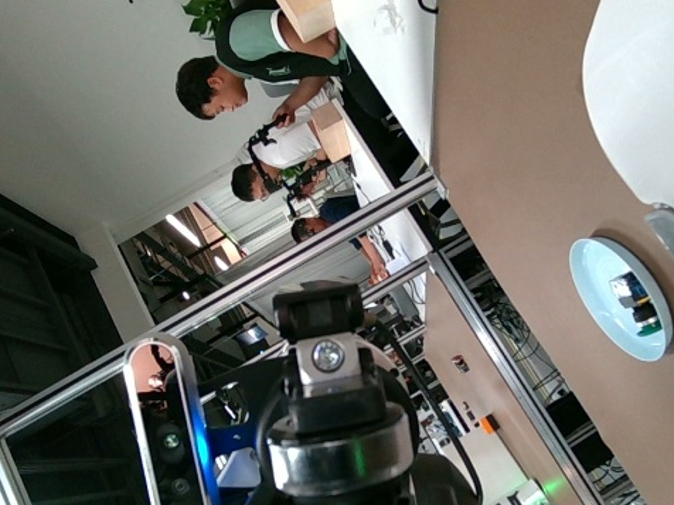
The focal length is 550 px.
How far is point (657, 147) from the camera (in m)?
0.262
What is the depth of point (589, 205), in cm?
69.0
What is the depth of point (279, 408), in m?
0.170
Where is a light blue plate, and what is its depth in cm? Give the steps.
Position in the image: (599, 259)
Edges: (584, 239), (662, 356)
Span in the image = sqrt((662 - 584)**2 + (356 - 239)**2) = 141 px
Physical span ~ 17.8 cm
Distance = focal length * physical span / span in the image = 550 * 17.8 / 141 = 69.4 cm
